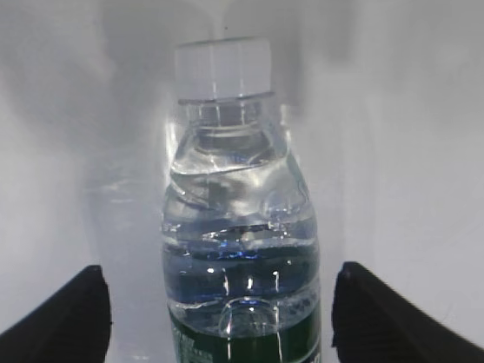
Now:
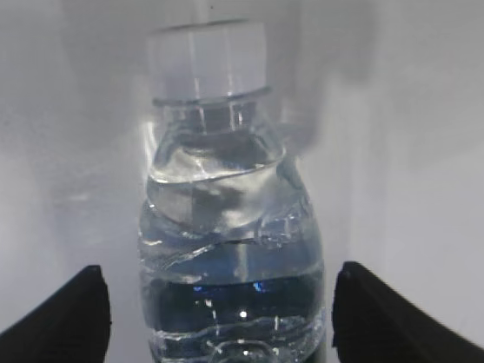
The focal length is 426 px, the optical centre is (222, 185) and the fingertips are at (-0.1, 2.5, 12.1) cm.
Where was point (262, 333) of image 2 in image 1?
[265, 294]
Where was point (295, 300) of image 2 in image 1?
[294, 268]
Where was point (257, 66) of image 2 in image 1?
[263, 73]
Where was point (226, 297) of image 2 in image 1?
[235, 264]
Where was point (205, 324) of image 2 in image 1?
[218, 289]
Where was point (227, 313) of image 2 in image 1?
[236, 280]
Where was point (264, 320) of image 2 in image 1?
[267, 283]
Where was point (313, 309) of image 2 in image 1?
[308, 276]
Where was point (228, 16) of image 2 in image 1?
[240, 34]
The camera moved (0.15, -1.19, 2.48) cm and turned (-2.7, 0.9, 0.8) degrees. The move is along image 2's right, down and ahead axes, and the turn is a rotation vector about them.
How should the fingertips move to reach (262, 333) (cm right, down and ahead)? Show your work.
In image 1: (265, 294)
Lens distortion: small
Corrected for the turn = (265, 294) rotated by (2.7, -0.9, -0.8) degrees = (259, 272)
Disparity in y = 272 - 333 = -61 px
Pixels from centre = 272 - 185 = 87 px
Depth = (focal length * move down - pixels from centre * move ahead) / disparity = (426 * (-1.19) - 87 * 2.48) / (-61) = (-506.94 - 215.76) / (-61) = -722.7 / (-61) = 11.8 cm
Right of the camera = (x - centre x) * depth / focal length = (262 - 222) * 11.8 / 426 = 1.1 cm
Down from the camera = (y - centre y) * depth / focal length = (333 - 185) * 11.8 / 426 = 4.1 cm
From the fingertips = (right, down, depth) - fingertips = (1.1, 4.1, 11.8) - (-0.1, 2.5, 12.1) = (1.2, 1.6, -0.3) cm
Would closing now pinch that exact spot? maybe
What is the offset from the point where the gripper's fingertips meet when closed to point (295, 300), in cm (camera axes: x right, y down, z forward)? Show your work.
In image 1: (294, 268)
Lens distortion: small
Corrected for the turn = (294, 268) rotated by (2.7, -0.9, -0.8) degrees = (288, 246)
Disparity in y = 246 - 300 = -54 px
Pixels from centre = 246 - 185 = 61 px
Depth = (focal length * move down - pixels from centre * move ahead) / disparity = (426 * (-1.19) - 61 * 2.48) / (-54) = (-506.94 - 151.28) / (-54) = -658.22 / (-54) = 12.2 cm
Right of the camera = (x - centre x) * depth / focal length = (295 - 222) * 12.2 / 426 = 2.1 cm
Down from the camera = (y - centre y) * depth / focal length = (300 - 185) * 12.2 / 426 = 3.3 cm
From the fingertips = (right, down, depth) - fingertips = (2.1, 3.3, 12.2) - (-0.1, 2.5, 12.1) = (2.2, 0.8, 0.1) cm
Would closing now pinch that exact spot? maybe
